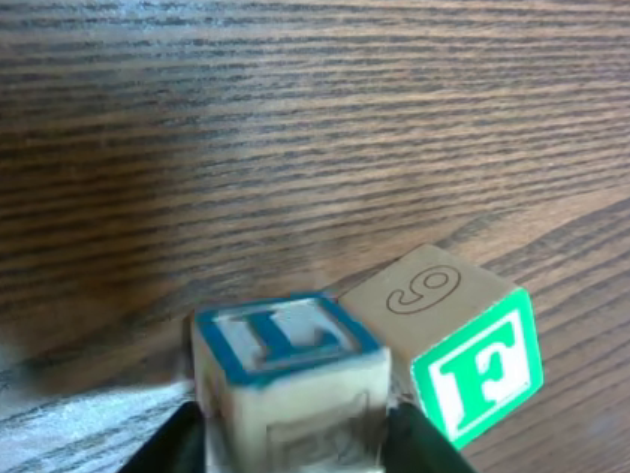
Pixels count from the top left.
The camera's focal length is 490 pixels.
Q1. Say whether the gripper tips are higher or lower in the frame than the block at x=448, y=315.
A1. lower

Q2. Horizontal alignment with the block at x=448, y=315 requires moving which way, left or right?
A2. right

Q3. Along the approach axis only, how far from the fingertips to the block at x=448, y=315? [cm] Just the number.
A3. 1.2

